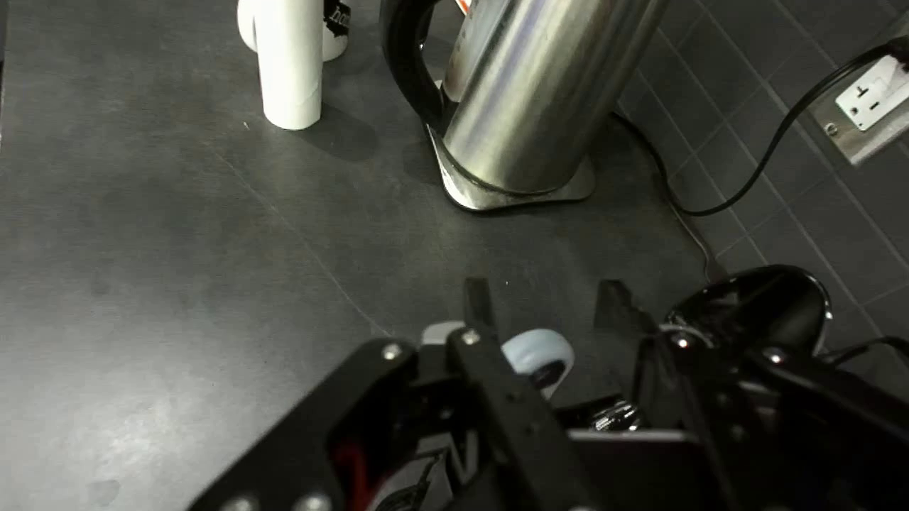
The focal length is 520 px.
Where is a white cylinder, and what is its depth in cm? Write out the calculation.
Pixel: (298, 69)
Endpoints: (259, 64), (322, 64)
Apparent size = 322 - 259 = 63 px
True size ≈ 5.2 cm
Depth = focal length · true size / apparent size = 520 · 5.2 / 63 = 42.9 cm
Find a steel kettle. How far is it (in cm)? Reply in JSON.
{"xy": [547, 52], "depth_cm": 38.5}
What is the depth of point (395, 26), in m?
0.374
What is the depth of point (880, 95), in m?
0.377
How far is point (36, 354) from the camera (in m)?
0.348
